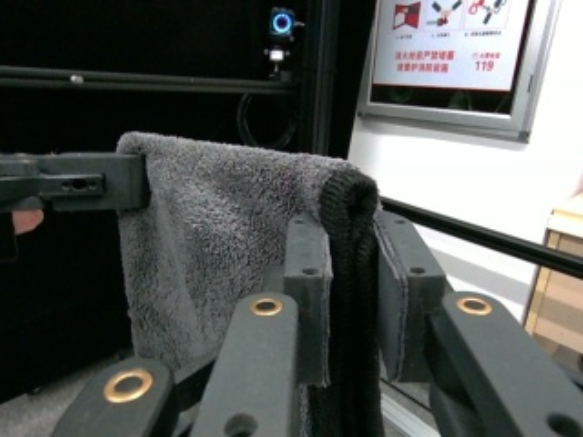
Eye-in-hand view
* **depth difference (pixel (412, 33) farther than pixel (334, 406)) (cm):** 118
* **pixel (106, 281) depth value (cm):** 126
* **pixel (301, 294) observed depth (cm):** 8
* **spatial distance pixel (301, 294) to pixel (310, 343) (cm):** 1
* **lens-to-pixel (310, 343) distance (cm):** 8
